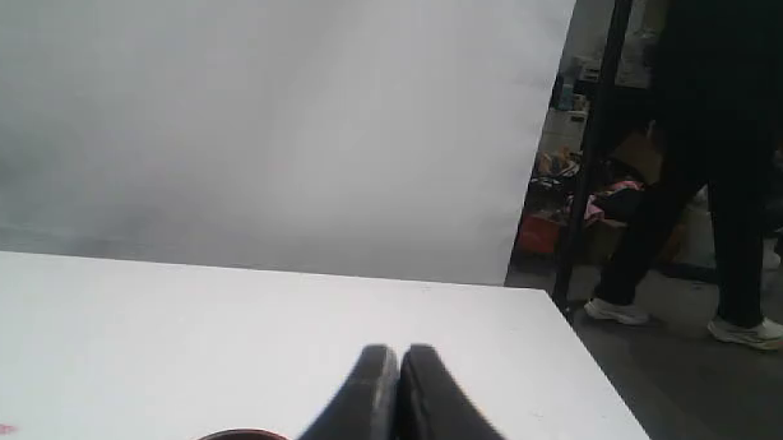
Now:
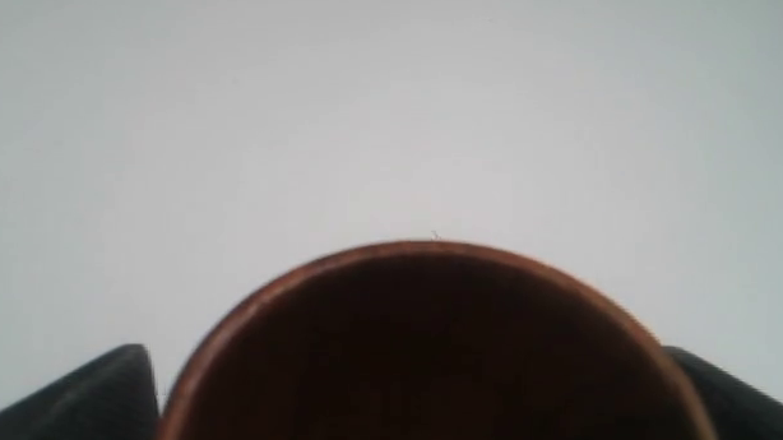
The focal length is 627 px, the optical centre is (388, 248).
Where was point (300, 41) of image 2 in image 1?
[194, 330]
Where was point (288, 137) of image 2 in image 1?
[186, 385]
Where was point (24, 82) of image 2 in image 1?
[30, 354]
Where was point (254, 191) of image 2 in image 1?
[166, 413]
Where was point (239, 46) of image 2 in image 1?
[158, 333]
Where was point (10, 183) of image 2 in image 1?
[32, 410]
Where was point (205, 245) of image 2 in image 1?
out of view
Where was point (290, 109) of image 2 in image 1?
[187, 369]
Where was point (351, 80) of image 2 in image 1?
[222, 354]
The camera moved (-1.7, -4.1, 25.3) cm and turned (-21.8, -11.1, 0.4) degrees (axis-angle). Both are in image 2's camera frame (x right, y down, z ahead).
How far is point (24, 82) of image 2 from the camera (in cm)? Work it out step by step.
In image 1: (30, 354)
Lens distortion: small
Corrected for the turn = (30, 354) rotated by (21.8, 11.1, -0.4) degrees = (175, 115)
Disparity in x = 175 - 24 = 151 px
Pixels from centre = 175 - 388 = -213 px
Depth = (focal length * move right - pixels from centre * move ahead) / disparity = (627 * (-1.7) - (-213) * 25.3) / 151 = (-1065.9 - (-5388.9)) / 151 = 4323 / 151 = 28.6 cm
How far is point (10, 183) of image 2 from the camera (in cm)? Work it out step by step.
In image 1: (32, 410)
Lens distortion: small
Corrected for the turn = (32, 410) rotated by (21.8, 11.1, -0.4) degrees = (185, 165)
Disparity in x = 185 - 10 = 175 px
Pixels from centre = 185 - 388 = -203 px
Depth = (focal length * move right - pixels from centre * move ahead) / disparity = (627 * (-1.7) - (-203) * 25.3) / 175 = (-1065.9 - (-5135.9)) / 175 = 4070 / 175 = 23.3 cm
